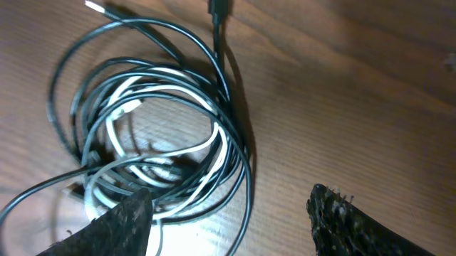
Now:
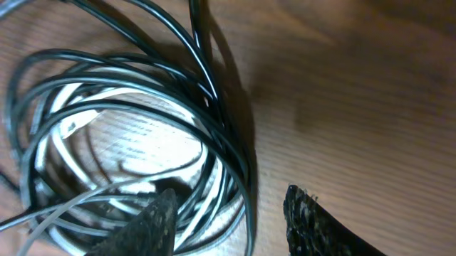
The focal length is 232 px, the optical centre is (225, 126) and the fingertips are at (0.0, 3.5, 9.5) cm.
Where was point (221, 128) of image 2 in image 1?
[230, 118]
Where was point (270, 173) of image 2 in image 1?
[266, 156]
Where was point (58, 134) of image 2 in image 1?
[110, 117]
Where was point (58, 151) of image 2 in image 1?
[106, 130]
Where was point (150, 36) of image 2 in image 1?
[184, 54]
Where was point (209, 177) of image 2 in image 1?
[214, 155]
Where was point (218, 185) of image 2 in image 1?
[222, 159]
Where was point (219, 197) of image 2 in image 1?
[221, 170]
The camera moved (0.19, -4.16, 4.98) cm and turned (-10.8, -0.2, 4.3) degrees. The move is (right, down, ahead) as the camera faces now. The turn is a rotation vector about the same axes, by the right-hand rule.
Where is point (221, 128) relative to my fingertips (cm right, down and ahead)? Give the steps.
In image 1: (230, 118)
Lens distortion: small
Without the rotation = (230, 118) rotated by (10.8, 0.2, -4.3) degrees = (229, 73)
Parallax in y = 73 - 128 = -55 px
Pixels from centre = 73 - 126 = -53 px
Depth = (focal length * move down - pixels from centre * move ahead) / parallax = (232 * (-4.16) - (-53) * 4.98) / (-55) = (-965.12 - (-263.94)) / (-55) = -701.18 / (-55) = 12.7 cm
Right of the camera = (x - centre x) * depth / focal length = (221 - 225) * 12.7 / 232 = -0.2 cm
Down from the camera = (y - centre y) * depth / focal length = (128 - 126) * 12.7 / 232 = 0.1 cm
Offset = (right, down, depth) - fingertips = (-0.2, 0.1, 12.7) - (0.0, 3.5, 9.5) = (-0.2, -3.4, 3.2) cm
Would closing now pinch that exact spot? no
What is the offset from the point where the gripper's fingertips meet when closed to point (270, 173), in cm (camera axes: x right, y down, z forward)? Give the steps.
In image 1: (266, 156)
Lens distortion: small
Without the rotation = (266, 156) rotated by (10.8, 0.2, -4.3) degrees = (267, 109)
Parallax in y = 109 - 173 = -64 px
Pixels from centre = 109 - 126 = -17 px
Depth = (focal length * move down - pixels from centre * move ahead) / parallax = (232 * (-4.16) - (-17) * 4.98) / (-64) = (-965.12 - (-84.66)) / (-64) = -880.46 / (-64) = 13.8 cm
Right of the camera = (x - centre x) * depth / focal length = (270 - 225) * 13.8 / 232 = 2.7 cm
Down from the camera = (y - centre y) * depth / focal length = (173 - 126) * 13.8 / 232 = 2.8 cm
Offset = (right, down, depth) - fingertips = (2.7, 2.8, 13.8) - (0.0, 3.5, 9.5) = (2.7, -0.7, 4.3) cm
Would closing now pinch that exact spot? no
